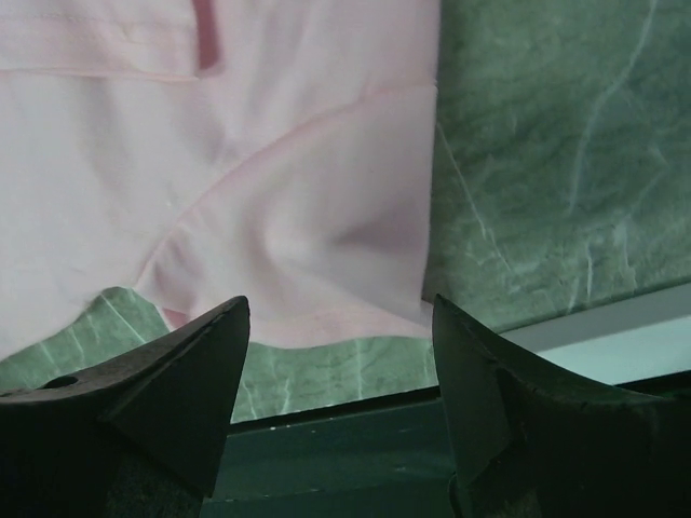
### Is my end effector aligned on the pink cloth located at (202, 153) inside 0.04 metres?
no

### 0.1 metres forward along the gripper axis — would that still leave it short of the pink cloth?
no

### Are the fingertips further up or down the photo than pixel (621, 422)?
up

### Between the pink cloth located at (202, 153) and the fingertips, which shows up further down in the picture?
the fingertips

